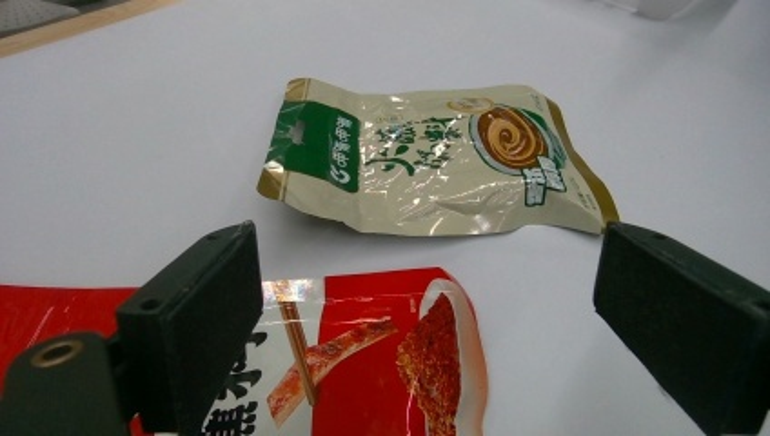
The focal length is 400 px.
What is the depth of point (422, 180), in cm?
21.1
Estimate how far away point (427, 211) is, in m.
0.20
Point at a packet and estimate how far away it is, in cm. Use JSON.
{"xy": [425, 162], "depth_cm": 21.9}
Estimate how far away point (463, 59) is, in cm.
30.4
